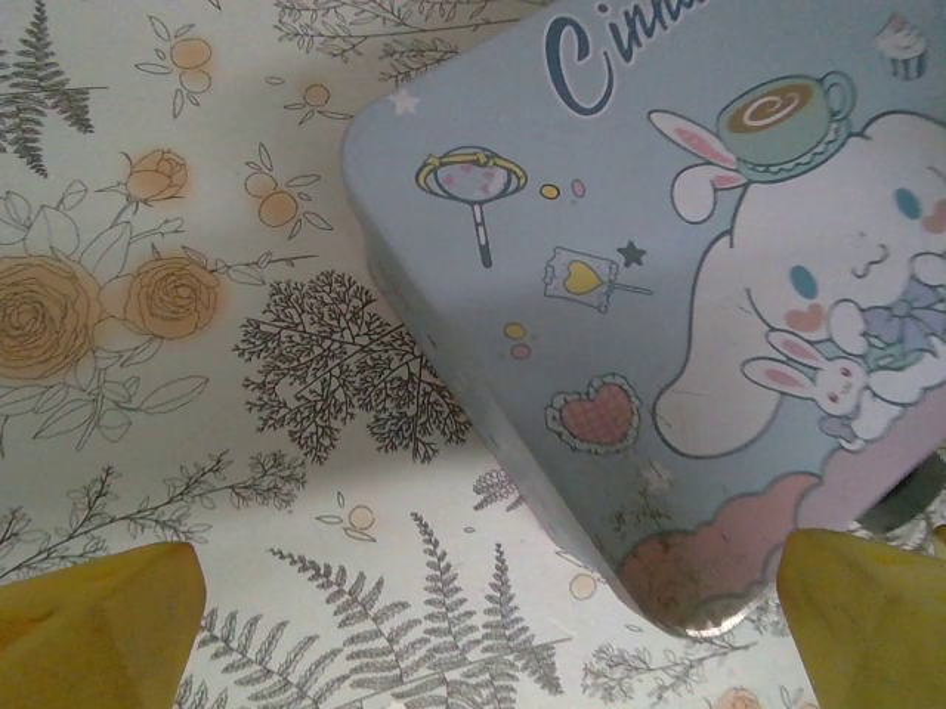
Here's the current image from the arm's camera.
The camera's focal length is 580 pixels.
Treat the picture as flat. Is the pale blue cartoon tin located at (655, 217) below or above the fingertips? Above.
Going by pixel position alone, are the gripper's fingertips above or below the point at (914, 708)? Above.
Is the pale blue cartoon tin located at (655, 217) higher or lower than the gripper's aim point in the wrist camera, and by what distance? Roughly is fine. Up by 2 inches.
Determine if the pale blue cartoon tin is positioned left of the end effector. No.
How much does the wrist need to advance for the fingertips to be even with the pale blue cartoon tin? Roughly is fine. 2 inches.
